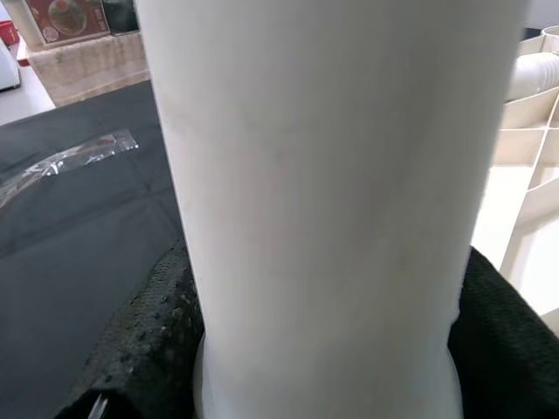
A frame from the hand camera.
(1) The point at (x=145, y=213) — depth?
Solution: approximately 31.7 centimeters
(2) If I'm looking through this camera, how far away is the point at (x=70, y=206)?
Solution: approximately 34.2 centimeters
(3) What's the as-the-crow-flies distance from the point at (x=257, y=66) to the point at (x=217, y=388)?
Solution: approximately 5.3 centimeters
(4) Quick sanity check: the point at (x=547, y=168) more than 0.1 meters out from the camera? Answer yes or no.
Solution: yes
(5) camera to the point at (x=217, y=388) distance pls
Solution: approximately 6.1 centimeters
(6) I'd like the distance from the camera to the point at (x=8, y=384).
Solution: approximately 21.2 centimeters
